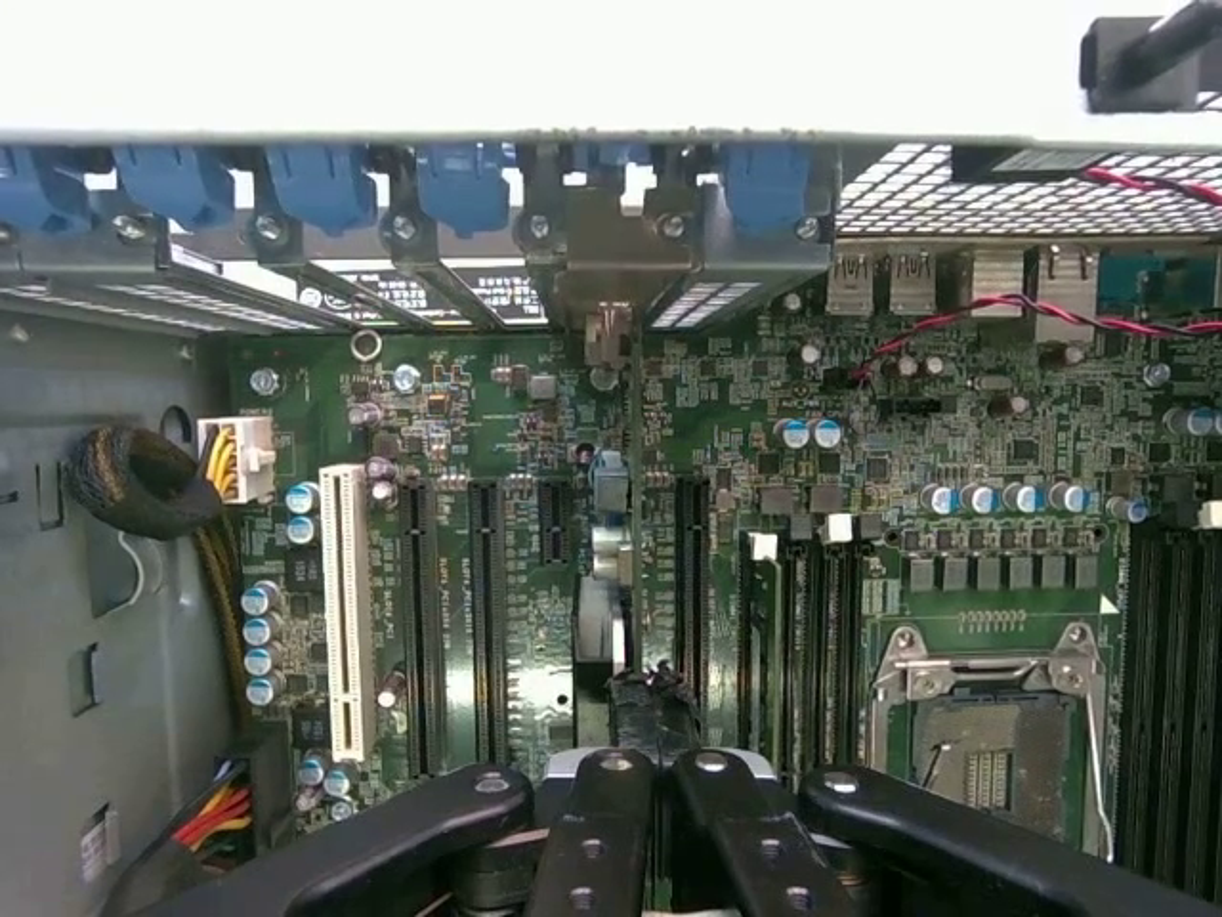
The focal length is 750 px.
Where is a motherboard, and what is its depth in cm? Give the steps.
Location: (799, 520)
Edges: (241, 527), (1130, 557)
Span in the image = √((1130 − 241)² + (557 − 527)²) = 890 px
Actual span ≈ 27.5 cm
Depth = focal length × actual span / span in the image = 750 × 27.5 / 890 = 23.2 cm
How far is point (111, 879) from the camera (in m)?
0.175
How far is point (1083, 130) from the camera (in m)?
0.077
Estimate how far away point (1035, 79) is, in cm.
7.5
